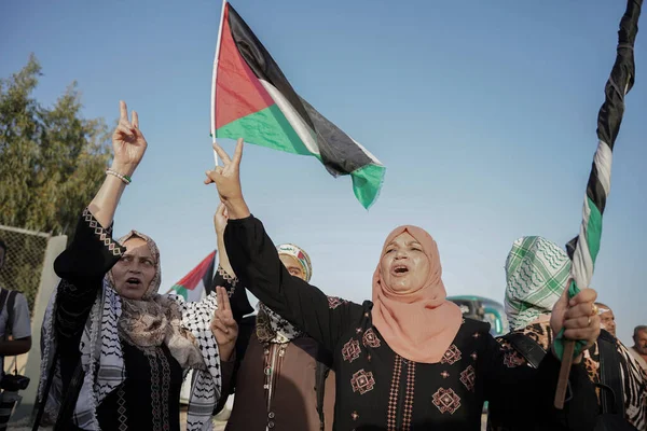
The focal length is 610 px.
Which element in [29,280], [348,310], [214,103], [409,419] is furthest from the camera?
[29,280]

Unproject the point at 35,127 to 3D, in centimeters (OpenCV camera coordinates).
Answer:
(-908, -276, 1920)

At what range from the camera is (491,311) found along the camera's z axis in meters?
20.6

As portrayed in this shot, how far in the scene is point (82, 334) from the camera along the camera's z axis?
2.67 meters

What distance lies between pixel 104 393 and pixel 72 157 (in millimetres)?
18548

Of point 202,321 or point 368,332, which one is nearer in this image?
point 368,332

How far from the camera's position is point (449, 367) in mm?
2629

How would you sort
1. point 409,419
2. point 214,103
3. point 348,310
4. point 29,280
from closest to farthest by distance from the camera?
point 409,419 → point 348,310 → point 214,103 → point 29,280

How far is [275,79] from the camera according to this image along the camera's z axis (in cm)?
437

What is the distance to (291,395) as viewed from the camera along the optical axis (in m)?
3.43

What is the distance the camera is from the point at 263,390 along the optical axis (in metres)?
3.46

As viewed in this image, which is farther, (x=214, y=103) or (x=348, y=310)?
(x=214, y=103)

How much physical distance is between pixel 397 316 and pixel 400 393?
1.19 feet

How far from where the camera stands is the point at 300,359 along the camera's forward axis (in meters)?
3.56

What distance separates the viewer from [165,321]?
3207 millimetres

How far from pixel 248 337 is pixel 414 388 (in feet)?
4.71

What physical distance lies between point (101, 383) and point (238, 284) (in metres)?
1.10

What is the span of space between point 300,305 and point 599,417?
1315mm

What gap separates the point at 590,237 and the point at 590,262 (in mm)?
86

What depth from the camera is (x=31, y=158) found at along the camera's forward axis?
18547 millimetres

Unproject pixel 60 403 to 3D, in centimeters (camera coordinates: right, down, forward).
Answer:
(-116, 83, 271)

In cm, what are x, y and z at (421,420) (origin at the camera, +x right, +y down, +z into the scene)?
(40, 85, 253)

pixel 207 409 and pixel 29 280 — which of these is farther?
pixel 29 280
